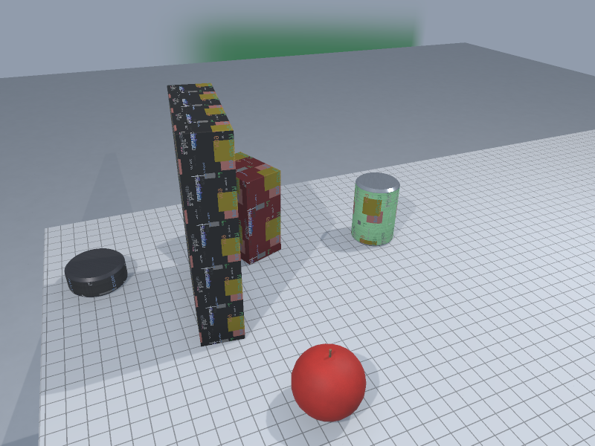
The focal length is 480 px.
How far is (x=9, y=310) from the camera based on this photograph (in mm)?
1651

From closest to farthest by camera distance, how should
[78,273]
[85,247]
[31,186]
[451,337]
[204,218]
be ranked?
[204,218], [451,337], [78,273], [85,247], [31,186]

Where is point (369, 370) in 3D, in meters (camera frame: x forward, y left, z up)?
(0.588, -0.088, -0.182)

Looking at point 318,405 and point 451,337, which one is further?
point 451,337

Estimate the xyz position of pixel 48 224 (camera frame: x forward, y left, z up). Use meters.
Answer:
(2.142, 1.116, -0.008)

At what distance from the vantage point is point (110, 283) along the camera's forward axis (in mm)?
698

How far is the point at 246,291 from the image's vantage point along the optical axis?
0.716m

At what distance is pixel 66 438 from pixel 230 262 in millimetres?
252

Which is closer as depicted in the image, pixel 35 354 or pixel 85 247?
pixel 85 247

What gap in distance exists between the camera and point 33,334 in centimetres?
155.1

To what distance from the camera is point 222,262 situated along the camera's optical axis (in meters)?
0.561

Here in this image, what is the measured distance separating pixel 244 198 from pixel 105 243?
281 millimetres

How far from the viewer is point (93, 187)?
8.089ft

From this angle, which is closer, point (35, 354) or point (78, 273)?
point (78, 273)

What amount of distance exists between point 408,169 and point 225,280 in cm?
66.2

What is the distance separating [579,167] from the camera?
1132mm

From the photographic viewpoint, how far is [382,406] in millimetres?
543

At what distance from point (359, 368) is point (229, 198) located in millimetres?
230

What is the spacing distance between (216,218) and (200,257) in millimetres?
53

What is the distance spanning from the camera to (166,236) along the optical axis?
2.771ft

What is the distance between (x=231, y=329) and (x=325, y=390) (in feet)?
0.582

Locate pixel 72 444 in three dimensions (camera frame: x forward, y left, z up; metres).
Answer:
(0.497, 0.234, -0.230)

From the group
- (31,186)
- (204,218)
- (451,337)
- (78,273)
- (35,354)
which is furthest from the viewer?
(31,186)
